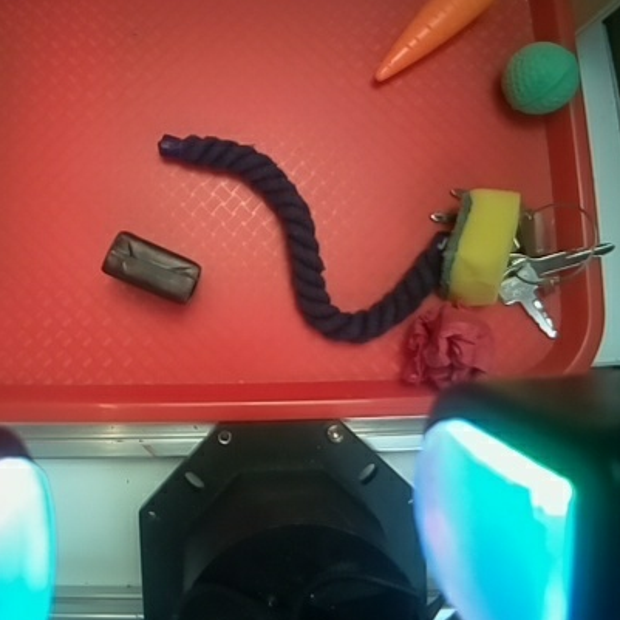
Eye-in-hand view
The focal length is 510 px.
> How far should the jaws open to grab the slim dark bar at <152, 265>? Tell me briefly.
Looks like 2.3 centimeters.
> How far is the red tray at <81, 23> to the slim dark bar at <152, 265>? Tell me briefly.
About 16.3 centimeters, straight-line.
> Okay, and how long is the slim dark bar at <152, 265>? Answer in a sentence.
It comes to about 5.1 centimeters.
> Tell me the distance from the viewpoint to the slim dark bar at <152, 265>. Tell me briefly.
Looks like 27.4 centimeters.
